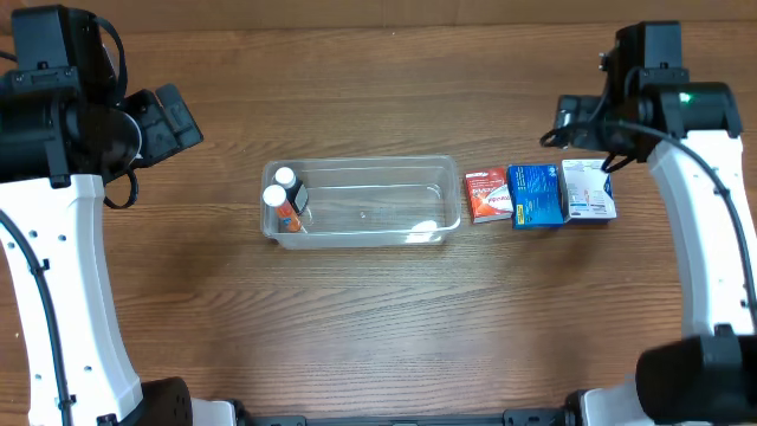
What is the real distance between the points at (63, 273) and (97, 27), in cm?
21.6
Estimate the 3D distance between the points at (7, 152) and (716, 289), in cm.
52.5
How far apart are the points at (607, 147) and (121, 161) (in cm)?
54.4
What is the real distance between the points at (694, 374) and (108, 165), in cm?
51.1
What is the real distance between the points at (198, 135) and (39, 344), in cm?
26.6
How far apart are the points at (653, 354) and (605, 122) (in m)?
0.276
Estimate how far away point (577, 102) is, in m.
0.680
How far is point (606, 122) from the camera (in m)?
0.622
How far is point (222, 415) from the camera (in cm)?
64.9
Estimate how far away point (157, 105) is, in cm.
54.0
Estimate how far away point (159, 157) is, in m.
0.548
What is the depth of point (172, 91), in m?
0.566
